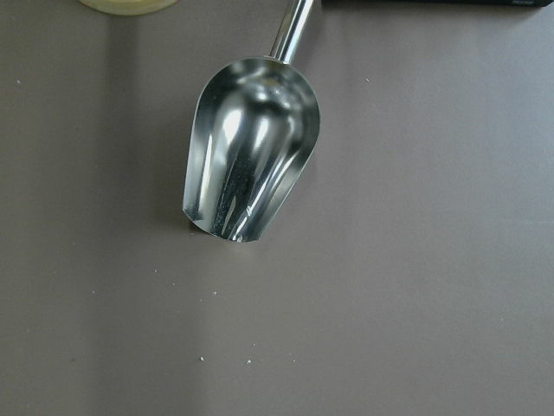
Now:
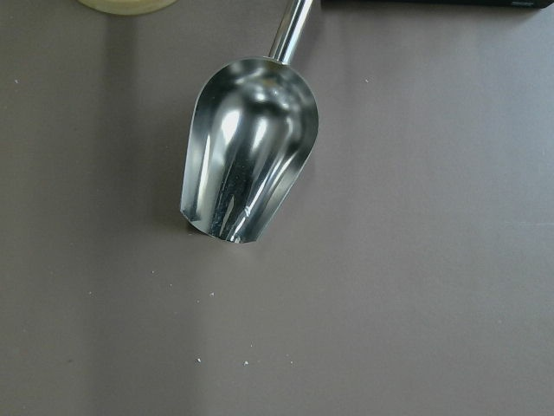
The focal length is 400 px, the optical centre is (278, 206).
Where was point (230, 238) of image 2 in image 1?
[232, 237]
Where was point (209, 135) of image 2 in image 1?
[210, 135]
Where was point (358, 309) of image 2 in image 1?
[360, 308]
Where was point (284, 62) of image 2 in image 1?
[285, 62]
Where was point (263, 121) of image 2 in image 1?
[265, 121]
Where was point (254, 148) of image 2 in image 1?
[255, 148]
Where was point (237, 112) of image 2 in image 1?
[239, 111]
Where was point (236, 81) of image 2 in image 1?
[238, 81]
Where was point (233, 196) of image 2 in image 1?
[235, 195]
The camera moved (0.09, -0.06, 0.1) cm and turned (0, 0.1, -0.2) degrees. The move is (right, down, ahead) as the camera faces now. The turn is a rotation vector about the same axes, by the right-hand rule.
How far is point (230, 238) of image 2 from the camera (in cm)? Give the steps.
In image 1: (232, 237)
Lens distortion: small
Without the rotation = (232, 237) rotated by (0, -0.1, 0.2) degrees = (231, 237)
Shift in x = 231 - 230 = 1 px, too small to triangulate
Depth by eye ≈ 33.1 cm
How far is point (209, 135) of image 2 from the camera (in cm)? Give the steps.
In image 1: (210, 135)
Lens distortion: small
Without the rotation = (210, 135) rotated by (0, -0.1, 0.2) degrees = (210, 135)
Shift in x = 210 - 209 = 1 px, too small to triangulate
Depth by eye ≈ 31.2 cm
